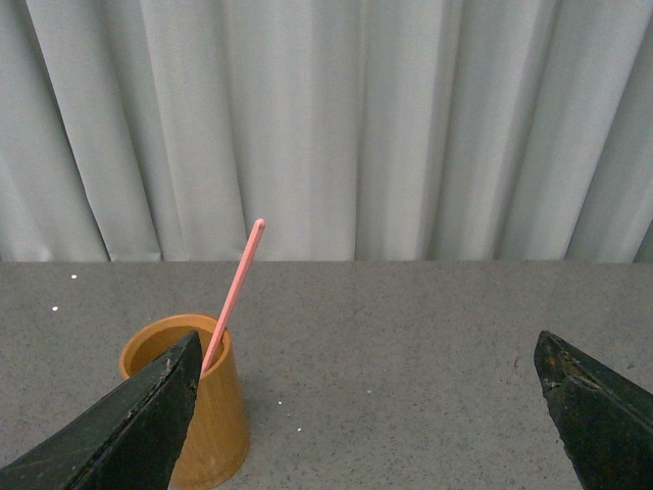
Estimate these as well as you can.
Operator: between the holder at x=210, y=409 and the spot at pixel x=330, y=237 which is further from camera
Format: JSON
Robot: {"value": "spot at pixel x=330, y=237"}
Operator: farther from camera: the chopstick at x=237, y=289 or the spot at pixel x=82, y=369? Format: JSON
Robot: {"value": "spot at pixel x=82, y=369"}
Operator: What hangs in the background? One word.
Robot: Curtain
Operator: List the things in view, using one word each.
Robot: Cup, stick, curtain, gripper
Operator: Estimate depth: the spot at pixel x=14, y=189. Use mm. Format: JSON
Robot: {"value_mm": 589}
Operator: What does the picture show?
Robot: A brownish-orange cup with a pink stick in it stands on a grey surface, with dark gripper fingers at the edges of the view.
